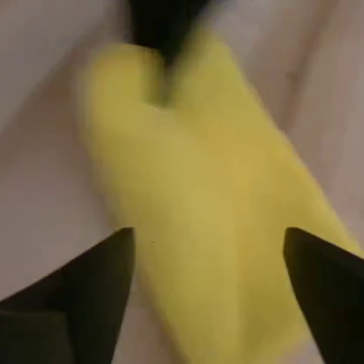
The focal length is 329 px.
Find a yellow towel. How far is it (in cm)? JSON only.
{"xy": [206, 213], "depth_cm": 17.4}
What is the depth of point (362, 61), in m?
0.246
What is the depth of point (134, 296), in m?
0.155
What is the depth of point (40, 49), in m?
0.183
